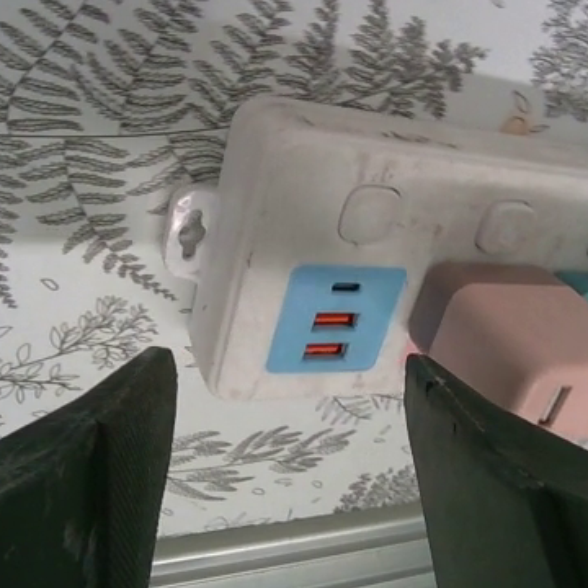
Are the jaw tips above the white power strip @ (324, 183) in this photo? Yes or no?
No.

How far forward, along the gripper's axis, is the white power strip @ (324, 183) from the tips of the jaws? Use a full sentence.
The forward distance from the fingertips along the gripper's axis to the white power strip @ (324, 183) is 1.1 in.

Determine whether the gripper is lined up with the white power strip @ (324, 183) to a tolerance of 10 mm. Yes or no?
No

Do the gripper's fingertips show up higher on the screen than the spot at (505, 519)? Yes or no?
Yes.

